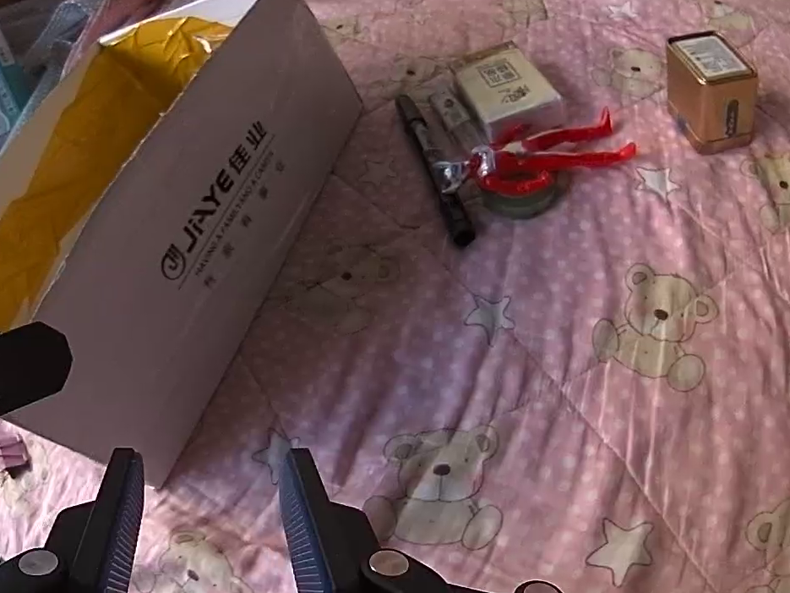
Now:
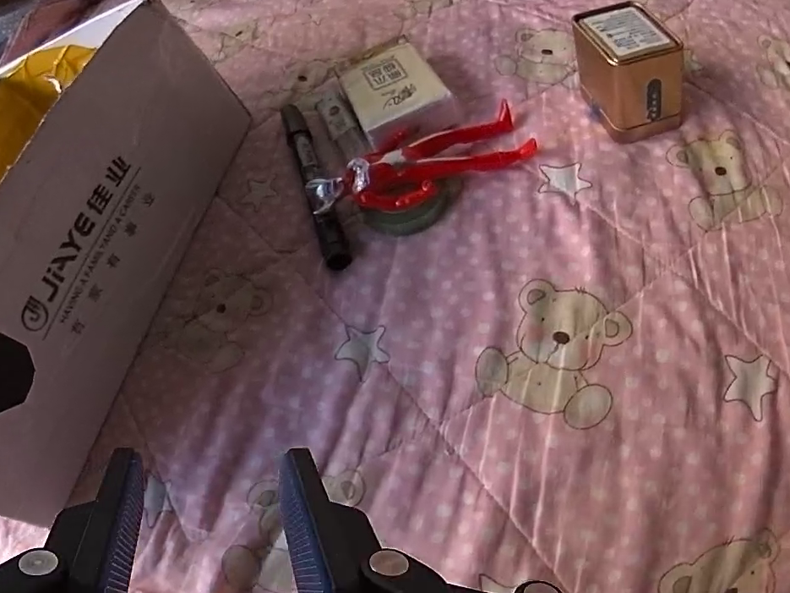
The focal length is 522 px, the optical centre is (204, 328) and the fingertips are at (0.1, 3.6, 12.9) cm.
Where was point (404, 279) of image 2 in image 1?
[524, 257]
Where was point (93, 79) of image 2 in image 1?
[237, 45]
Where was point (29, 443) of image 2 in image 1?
[155, 393]
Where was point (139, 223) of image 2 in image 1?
[271, 189]
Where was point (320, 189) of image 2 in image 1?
[448, 171]
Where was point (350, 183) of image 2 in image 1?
[475, 167]
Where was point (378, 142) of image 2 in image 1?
[495, 134]
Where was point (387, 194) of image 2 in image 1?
[509, 179]
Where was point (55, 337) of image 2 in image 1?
[189, 289]
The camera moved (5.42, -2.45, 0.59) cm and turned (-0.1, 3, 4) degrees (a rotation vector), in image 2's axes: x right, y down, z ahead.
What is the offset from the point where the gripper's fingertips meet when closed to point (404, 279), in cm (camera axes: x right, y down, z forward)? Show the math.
In image 1: (524, 257)
Lens distortion: too large to triangulate
Depth ≈ 22.7 cm
Right of the camera ≈ 9.2 cm
Down from the camera ≈ -2.3 cm
From the fingertips = (right, down, depth) − fingertips = (9.2, -2.3, 22.7) − (0.1, 3.6, 12.9) = (9.1, -5.9, 9.8) cm
If I closed now, would that point be between the fingertips? no
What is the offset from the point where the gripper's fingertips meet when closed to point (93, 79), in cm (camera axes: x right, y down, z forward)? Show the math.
In image 1: (237, 45)
Lens distortion: too large to triangulate
Depth ≈ 25.4 cm
Right of the camera ≈ -6.0 cm
Down from the camera ≈ -13.5 cm
From the fingertips = (right, down, depth) − fingertips = (-6.0, -13.5, 25.4) − (0.1, 3.6, 12.9) = (-6.1, -17.1, 12.5) cm
If I closed now, would that point be between the fingertips? no
